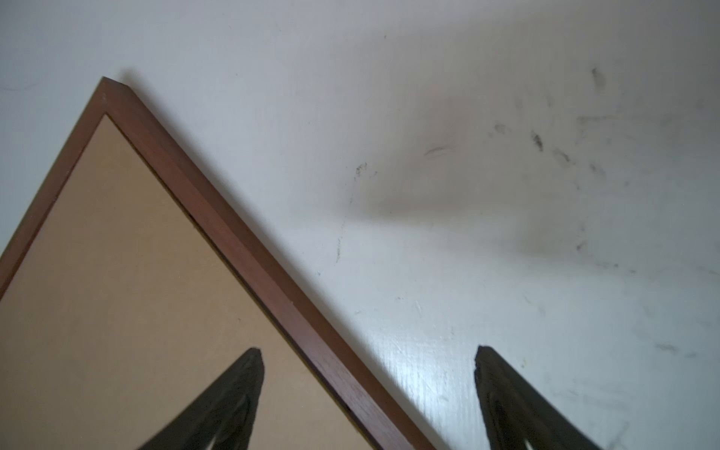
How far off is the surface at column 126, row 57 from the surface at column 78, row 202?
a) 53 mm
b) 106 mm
b)
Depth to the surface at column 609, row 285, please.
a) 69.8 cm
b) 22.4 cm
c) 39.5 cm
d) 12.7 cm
d)
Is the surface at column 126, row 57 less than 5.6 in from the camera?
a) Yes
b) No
b)
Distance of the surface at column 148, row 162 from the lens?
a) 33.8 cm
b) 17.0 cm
b)
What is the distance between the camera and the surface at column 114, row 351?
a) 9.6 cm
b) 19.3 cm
b)
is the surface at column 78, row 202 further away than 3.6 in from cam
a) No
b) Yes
b)
